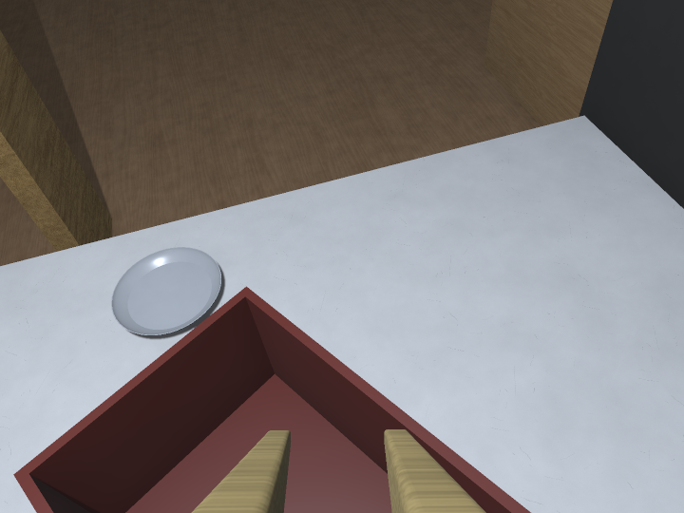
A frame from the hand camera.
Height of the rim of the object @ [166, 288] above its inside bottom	1.2 cm
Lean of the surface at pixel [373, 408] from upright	0 degrees
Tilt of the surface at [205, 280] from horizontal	1 degree
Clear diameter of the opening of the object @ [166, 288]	14.1 cm
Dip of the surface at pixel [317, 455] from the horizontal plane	0 degrees
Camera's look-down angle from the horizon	49 degrees
